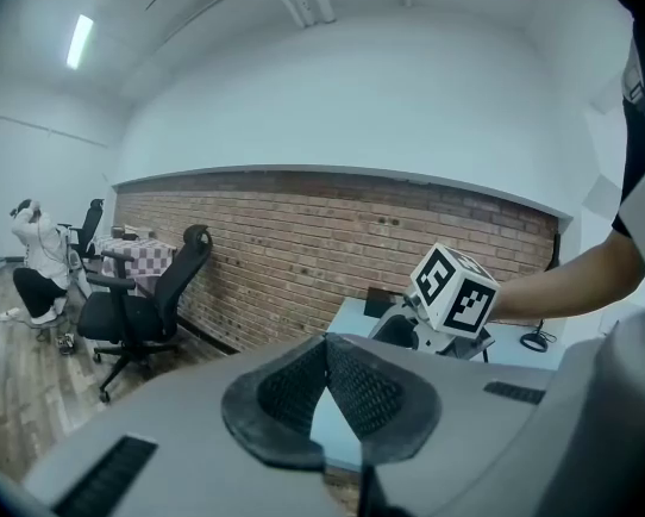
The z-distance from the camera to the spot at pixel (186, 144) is 116.8 centimetres.
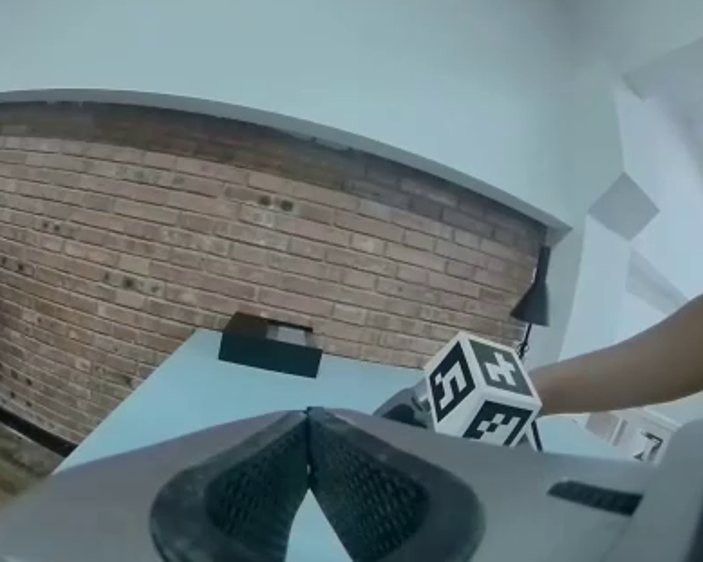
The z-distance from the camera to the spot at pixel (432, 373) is 24.8 centimetres.
